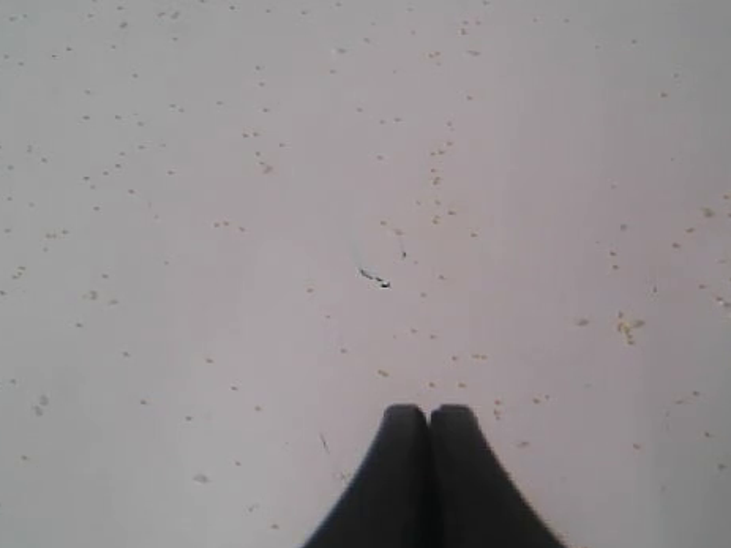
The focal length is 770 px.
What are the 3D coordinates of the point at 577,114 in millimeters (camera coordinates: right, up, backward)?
(97, 73, -350)

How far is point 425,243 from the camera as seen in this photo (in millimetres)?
341

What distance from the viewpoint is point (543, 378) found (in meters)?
0.312

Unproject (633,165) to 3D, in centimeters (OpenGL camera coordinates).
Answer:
(11.9, 4.8, -33.7)

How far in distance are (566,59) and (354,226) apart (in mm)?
128

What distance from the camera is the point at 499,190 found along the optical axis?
0.344m

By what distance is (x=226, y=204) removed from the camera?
0.365 metres

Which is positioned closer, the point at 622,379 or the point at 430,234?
the point at 622,379

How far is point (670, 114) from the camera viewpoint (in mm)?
342

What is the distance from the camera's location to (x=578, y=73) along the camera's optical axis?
0.357m

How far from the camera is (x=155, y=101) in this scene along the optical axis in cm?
39.3

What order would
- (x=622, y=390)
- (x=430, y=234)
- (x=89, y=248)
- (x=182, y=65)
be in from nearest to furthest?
(x=622, y=390), (x=430, y=234), (x=89, y=248), (x=182, y=65)

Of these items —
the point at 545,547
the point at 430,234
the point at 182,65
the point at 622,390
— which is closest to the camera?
the point at 545,547

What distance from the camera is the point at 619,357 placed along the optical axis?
12.17 inches

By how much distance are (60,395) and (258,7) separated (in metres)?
0.211

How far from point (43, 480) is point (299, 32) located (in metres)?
0.236

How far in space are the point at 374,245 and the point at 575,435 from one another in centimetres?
11.7

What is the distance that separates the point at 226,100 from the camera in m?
0.386

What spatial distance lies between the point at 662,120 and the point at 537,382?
13.3cm

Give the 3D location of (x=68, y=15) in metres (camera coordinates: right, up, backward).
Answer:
(-0.156, 0.137, -0.421)

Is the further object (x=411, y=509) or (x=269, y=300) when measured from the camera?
(x=269, y=300)

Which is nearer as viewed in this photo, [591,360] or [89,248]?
[591,360]

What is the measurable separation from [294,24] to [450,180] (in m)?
0.121
